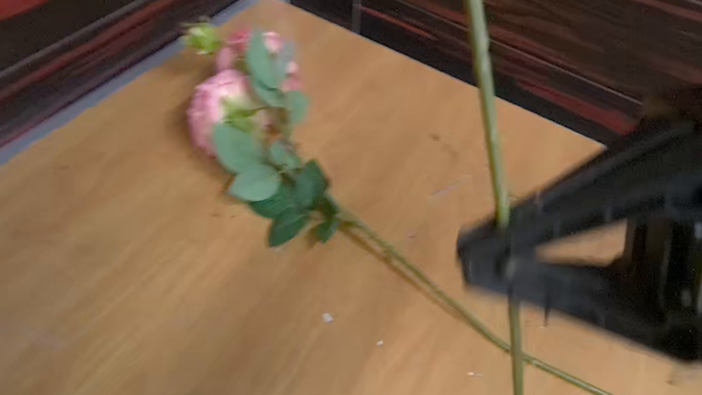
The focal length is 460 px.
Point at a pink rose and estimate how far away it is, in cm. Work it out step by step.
Pixel: (224, 91)
Endpoints: (191, 138), (243, 74)
Apparent size = √((243 - 191)² + (138 - 74)²) = 82 px
Physical size ≈ 7.0 cm
Depth = focal length · physical size / apparent size = 460 · 7.0 / 82 = 39.3 cm
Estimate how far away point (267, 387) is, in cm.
32.1
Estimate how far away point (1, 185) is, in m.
0.380
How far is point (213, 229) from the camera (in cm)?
38.8
